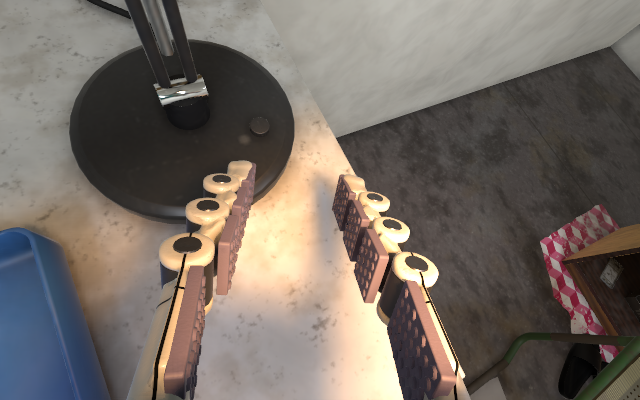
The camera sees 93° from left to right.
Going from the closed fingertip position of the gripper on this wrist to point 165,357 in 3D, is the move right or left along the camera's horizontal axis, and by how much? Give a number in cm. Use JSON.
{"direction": "left", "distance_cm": 1.9}

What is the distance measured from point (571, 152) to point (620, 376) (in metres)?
1.193

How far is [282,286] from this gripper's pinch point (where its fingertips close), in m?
0.103

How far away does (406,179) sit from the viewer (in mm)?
1266

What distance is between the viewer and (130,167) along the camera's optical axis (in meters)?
0.218

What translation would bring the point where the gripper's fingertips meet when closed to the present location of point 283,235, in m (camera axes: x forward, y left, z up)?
(0.093, 0.018, -0.026)

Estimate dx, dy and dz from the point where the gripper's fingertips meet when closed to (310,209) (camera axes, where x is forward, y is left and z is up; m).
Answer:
(0.106, -0.003, -0.006)

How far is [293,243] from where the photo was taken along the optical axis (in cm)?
24.2

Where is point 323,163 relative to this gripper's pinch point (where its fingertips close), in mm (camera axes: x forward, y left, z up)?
(123, -14, 34)

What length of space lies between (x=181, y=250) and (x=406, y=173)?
1.263 meters

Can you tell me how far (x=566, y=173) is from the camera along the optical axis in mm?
1462

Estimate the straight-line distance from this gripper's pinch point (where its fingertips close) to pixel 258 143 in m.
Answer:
0.113

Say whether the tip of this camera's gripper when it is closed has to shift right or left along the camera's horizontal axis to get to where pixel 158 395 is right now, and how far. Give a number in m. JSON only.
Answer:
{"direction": "left", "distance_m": 0.019}

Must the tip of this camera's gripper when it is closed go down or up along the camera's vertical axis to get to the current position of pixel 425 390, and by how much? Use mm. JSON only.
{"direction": "down", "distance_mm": 43}

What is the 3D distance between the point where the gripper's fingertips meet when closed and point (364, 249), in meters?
0.047

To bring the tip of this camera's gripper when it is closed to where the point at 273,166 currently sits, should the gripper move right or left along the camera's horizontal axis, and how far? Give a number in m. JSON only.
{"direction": "left", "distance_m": 0.026}

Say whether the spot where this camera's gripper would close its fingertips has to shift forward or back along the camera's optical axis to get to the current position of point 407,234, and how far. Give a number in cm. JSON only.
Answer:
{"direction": "back", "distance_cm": 3.1}

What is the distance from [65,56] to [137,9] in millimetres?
154

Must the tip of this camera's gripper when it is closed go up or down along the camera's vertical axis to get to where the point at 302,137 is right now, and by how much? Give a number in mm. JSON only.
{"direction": "up", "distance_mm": 59}

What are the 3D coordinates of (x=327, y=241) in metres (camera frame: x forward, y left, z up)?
(0.248, -0.006, -0.034)
